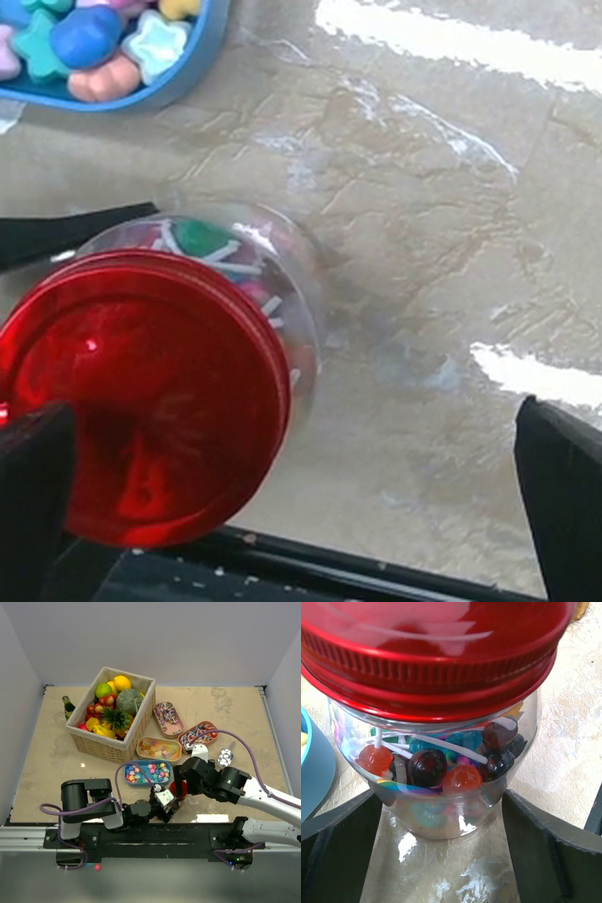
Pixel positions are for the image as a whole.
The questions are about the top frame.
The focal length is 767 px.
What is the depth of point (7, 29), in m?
0.255
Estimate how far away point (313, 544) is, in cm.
30.4
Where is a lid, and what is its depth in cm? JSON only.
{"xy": [140, 422], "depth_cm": 15.5}
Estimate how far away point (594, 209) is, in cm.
26.7
